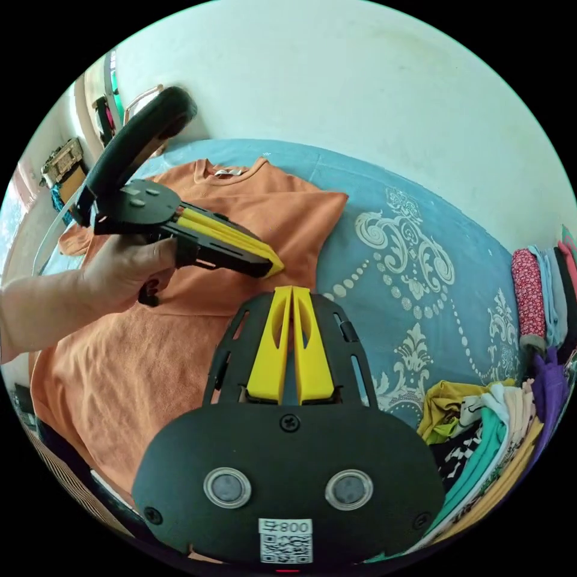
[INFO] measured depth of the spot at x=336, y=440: 39 mm.
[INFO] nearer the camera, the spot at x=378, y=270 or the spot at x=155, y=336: The spot at x=155, y=336.
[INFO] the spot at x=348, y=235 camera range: 256 mm.
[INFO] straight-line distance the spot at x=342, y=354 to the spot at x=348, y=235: 231 mm.
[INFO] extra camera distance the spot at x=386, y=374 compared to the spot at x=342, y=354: 99 mm.
